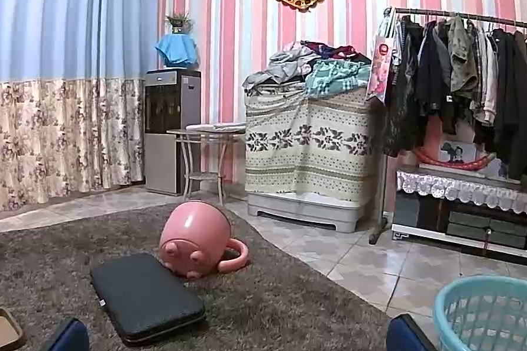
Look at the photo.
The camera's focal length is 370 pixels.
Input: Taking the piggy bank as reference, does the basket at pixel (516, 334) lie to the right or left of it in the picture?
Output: right
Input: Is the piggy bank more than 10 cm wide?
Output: nope
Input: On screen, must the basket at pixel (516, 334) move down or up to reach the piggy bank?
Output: up
